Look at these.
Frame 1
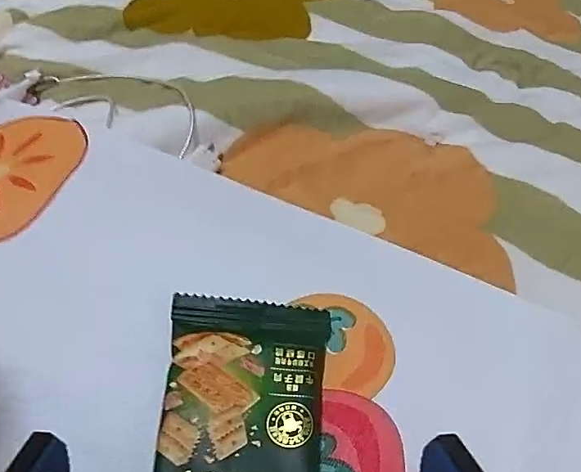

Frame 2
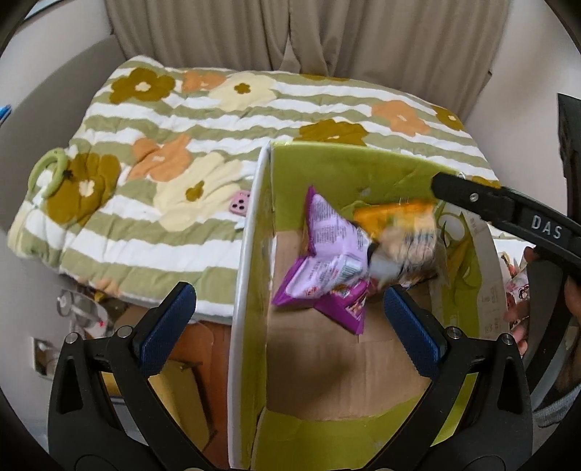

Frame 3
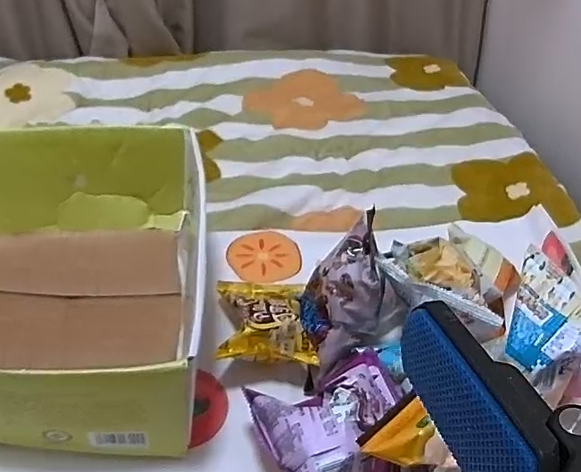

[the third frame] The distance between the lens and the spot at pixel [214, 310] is 20 inches.
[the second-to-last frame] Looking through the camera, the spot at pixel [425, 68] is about 33 inches away.
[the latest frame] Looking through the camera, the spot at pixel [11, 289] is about 19 inches away.
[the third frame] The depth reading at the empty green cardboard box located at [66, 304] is 19 inches.
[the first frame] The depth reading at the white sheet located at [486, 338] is 6 inches.
